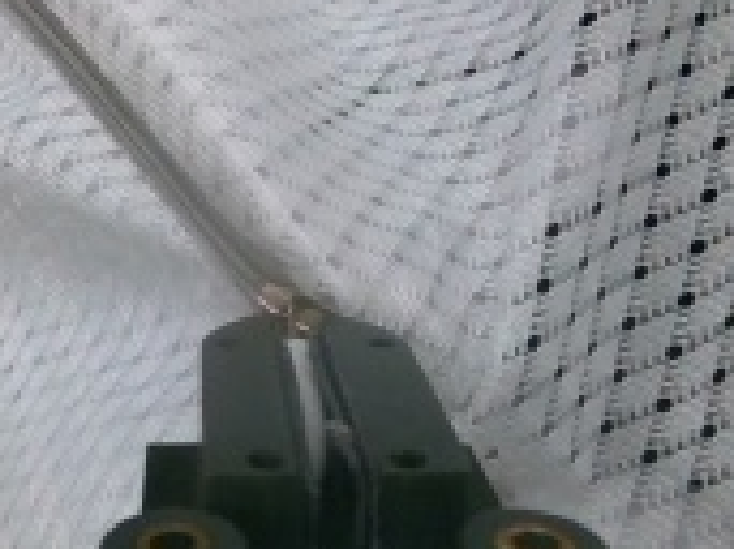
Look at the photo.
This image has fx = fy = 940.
Need depth of the spot at pixel x=15, y=113 from the camera. Approximately 6.7 inches
Along the viewing direction, how far away is the spot at pixel x=285, y=422? Approximately 3.4 inches
Estimate the distance between the camera and the spot at pixel x=27, y=165. Approximately 6.4 inches
What depth does the camera see the spot at pixel x=225, y=225 at? Approximately 5.5 inches
What distance separates the spot at pixel x=49, y=105 from the camera? Approximately 6.6 inches
